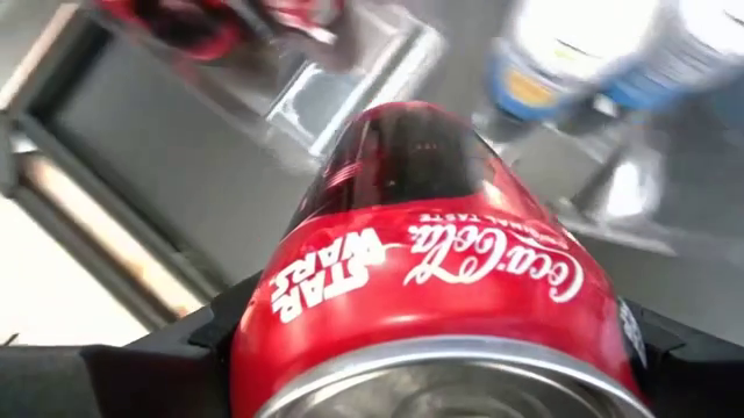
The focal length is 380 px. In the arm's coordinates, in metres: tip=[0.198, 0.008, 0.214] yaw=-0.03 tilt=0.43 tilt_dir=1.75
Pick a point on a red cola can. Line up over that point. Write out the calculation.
Red cola can: pixel (430, 267)
Where the gripper would land: (410, 278)
Offset right in the image ≈ 0.004 m
Offset up in the image ≈ 0.007 m
Image right, in the arm's axes = (cos(yaw), sin(yaw)) = (cos(-0.03), sin(-0.03)) = (1.000, -0.030)
Image up, in the arm's axes = (-sin(yaw), cos(yaw)) = (0.030, 1.000)
Move = offset right × image right + offset up × image up = 0.004 × (1.000, -0.030) + 0.007 × (0.030, 1.000) = (0.004, 0.007) m
Target = tip + move = (0.198, 0.008) + (0.004, 0.007) = (0.202, 0.015) m
Distance to move = √(0.004² + 0.007²) = 0.008 m
Lined up to begin with (within 0.02 m)? 0.008 < 0.02, so yes
